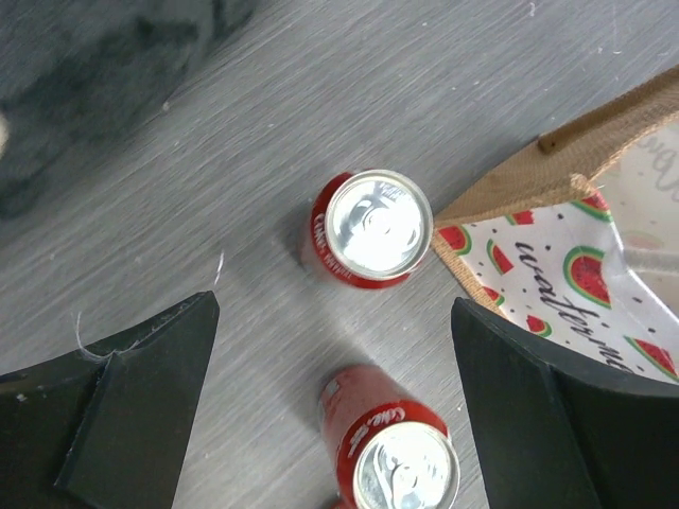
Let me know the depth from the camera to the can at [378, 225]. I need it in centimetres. 20.3cm
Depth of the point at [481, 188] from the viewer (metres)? 0.324m
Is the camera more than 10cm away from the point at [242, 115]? yes
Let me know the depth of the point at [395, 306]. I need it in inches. 12.6in
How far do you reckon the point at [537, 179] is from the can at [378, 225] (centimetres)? 10.0cm
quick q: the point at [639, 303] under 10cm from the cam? no
